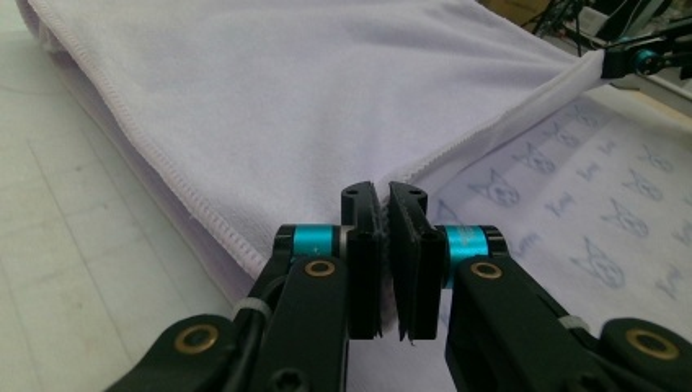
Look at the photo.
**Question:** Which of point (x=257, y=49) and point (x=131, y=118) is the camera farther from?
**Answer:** point (x=257, y=49)

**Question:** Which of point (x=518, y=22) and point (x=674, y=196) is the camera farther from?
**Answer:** point (x=518, y=22)

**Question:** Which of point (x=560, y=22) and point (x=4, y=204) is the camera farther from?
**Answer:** point (x=560, y=22)

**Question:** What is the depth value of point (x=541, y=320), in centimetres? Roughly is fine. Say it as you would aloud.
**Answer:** six centimetres

